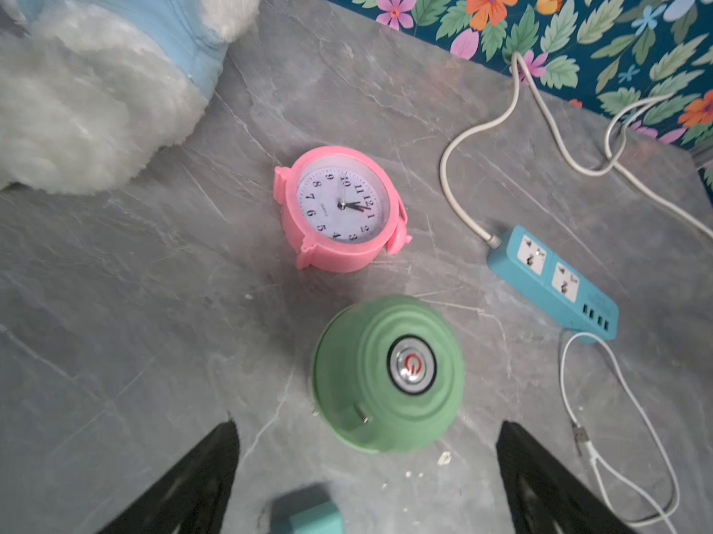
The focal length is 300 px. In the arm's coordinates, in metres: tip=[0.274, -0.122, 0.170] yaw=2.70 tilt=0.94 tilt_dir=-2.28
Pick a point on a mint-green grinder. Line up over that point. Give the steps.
Mint-green grinder: at (387, 374)
Spot straight below the gripper: (304, 423)
Error right in the image ≈ 0.022 m
Error up in the image ≈ 0.023 m
Image right, in the arm's axes = (cos(yaw), sin(yaw)) = (cos(2.70), sin(2.70)) = (-0.904, 0.427)
Image up, in the arm's axes = (-sin(yaw), cos(yaw)) = (-0.427, -0.904)
Move = error right * image right + error up * image up = 0.022 * (-0.904, 0.427) + 0.023 * (-0.427, -0.904) = (-0.030, -0.011) m
Target = tip + move = (0.274, -0.122) + (-0.030, -0.011) = (0.244, -0.133) m
Length of the move = sqrt((-0.030)^2 + (-0.011)^2) = 0.032 m
Lined up to begin with (within 0.02 m)? 0.032 >= 0.02, so no
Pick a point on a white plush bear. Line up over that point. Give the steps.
White plush bear: at (65, 101)
Spot straight below the gripper: (304, 423)
Error right in the image ≈ -0.138 m
Error up in the image ≈ 0.130 m
Image right, in the arm's axes = (cos(yaw), sin(yaw)) = (cos(2.70), sin(2.70)) = (-0.904, 0.427)
Image up, in the arm's axes = (-sin(yaw), cos(yaw)) = (-0.427, -0.904)
Move = error right * image right + error up * image up = -0.138 * (-0.904, 0.427) + 0.130 * (-0.427, -0.904) = (0.069, -0.176) m
Target = tip + move = (0.274, -0.122) + (0.069, -0.176) = (0.343, -0.298) m
Length of the move = sqrt(0.069^2 + (-0.176)^2) = 0.189 m
Lined up to begin with (within 0.02 m)? 0.189 >= 0.02, so no
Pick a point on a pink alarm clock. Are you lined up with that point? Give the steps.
Pink alarm clock: at (338, 208)
Spot straight below the gripper: (304, 423)
Error right in the image ≈ 0.009 m
Error up in the image ≈ 0.161 m
Image right, in the arm's axes = (cos(yaw), sin(yaw)) = (cos(2.70), sin(2.70)) = (-0.904, 0.427)
Image up, in the arm's axes = (-sin(yaw), cos(yaw)) = (-0.427, -0.904)
Move = error right * image right + error up * image up = 0.009 * (-0.904, 0.427) + 0.161 * (-0.427, -0.904) = (-0.077, -0.142) m
Target = tip + move = (0.274, -0.122) + (-0.077, -0.142) = (0.197, -0.264) m
Length of the move = sqrt((-0.077)^2 + (-0.142)^2) = 0.162 m
Lined up (within 0.02 m)? 0.162 >= 0.02, so no
